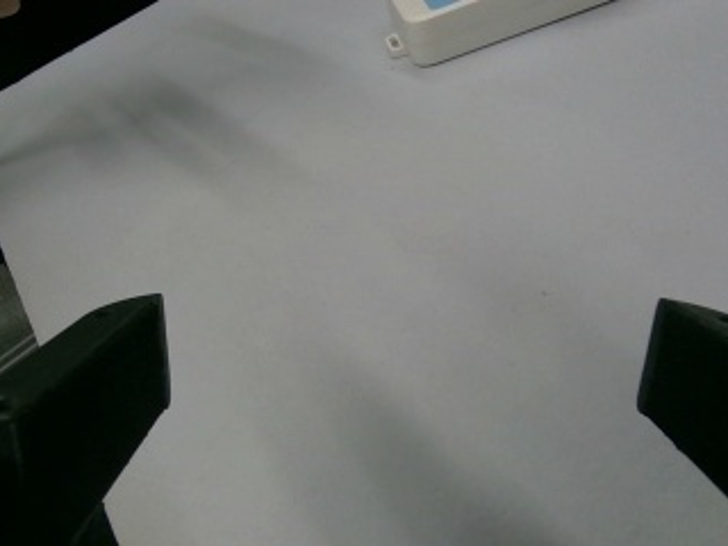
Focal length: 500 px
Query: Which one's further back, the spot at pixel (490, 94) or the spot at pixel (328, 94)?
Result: spot at pixel (328, 94)
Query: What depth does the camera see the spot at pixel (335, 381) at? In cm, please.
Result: 17.8
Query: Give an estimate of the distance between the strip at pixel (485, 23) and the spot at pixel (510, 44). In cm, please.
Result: 1.9
